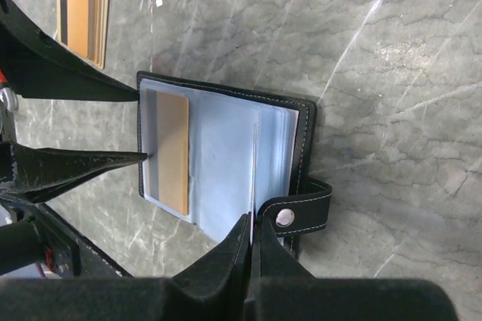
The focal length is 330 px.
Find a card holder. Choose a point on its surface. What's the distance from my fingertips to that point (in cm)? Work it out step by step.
Where the fingertips would meet: pixel (254, 221), depth ≈ 14.9 cm
Card holder: pixel (229, 109), depth ≈ 19.4 cm
Ahead = object depth − fingertip depth = 19.4 − 14.9 = 4.5 cm
Right of the fingertips ≈ -1.7 cm
Down from the fingertips ≈ -6.0 cm
Total distance = √(ahead² + right² + down²) = √(4.5² + (-1.7)² + (-6.0)²) = 7.7 cm
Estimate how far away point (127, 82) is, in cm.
26.6
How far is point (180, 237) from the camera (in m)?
0.270
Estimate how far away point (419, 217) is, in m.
0.150
